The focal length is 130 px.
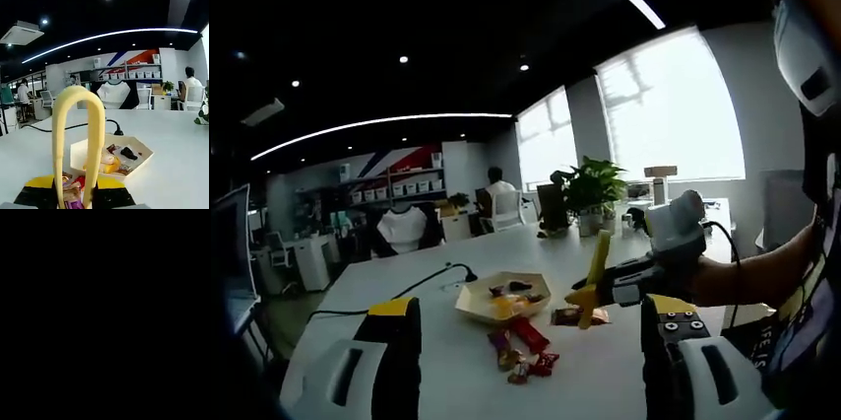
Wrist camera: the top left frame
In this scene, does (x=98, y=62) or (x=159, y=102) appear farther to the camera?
(x=98, y=62)

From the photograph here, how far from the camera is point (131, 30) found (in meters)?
3.07

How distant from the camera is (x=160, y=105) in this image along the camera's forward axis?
255.9cm

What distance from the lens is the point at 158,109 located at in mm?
2583

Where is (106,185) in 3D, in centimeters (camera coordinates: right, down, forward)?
(0.4, 5.8, 8.0)

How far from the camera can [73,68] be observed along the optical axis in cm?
566.3

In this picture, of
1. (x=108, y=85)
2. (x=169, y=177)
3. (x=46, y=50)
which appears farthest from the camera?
(x=46, y=50)

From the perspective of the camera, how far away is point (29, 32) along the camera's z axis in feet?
7.53

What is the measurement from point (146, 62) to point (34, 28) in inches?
160.78

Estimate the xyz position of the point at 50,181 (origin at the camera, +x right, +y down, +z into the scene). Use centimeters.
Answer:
(-3.9, 5.9, 7.7)

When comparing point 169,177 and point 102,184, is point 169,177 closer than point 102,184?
No

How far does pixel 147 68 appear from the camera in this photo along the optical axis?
467.1 centimetres

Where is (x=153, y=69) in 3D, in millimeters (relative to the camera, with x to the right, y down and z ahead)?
(1968, -1366, 4572)

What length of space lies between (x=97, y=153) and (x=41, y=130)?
1.929 feet

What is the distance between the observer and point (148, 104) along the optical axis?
2.28m

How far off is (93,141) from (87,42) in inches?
203.96

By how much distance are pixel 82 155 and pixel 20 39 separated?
11.504 ft

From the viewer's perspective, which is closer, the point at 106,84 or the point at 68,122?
the point at 68,122

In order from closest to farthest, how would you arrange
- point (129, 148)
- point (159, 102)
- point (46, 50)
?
point (129, 148), point (159, 102), point (46, 50)

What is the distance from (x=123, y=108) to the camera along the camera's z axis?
1.11 metres

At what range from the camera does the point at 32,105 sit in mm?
4083

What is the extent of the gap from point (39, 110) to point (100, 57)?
3.45 m

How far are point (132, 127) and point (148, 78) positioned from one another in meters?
4.39
